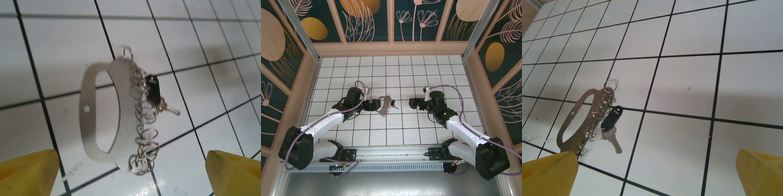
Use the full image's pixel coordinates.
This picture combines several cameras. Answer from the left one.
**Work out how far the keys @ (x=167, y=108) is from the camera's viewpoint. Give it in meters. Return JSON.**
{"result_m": 0.246}

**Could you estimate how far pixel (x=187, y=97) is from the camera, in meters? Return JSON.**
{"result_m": 0.271}

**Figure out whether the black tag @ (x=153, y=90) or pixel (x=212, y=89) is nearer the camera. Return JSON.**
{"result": "black tag @ (x=153, y=90)"}

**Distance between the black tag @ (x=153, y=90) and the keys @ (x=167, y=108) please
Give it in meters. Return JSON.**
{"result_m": 0.035}

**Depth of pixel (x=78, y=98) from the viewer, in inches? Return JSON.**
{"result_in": 7.5}

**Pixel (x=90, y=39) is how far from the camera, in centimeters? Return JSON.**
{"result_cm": 21.5}

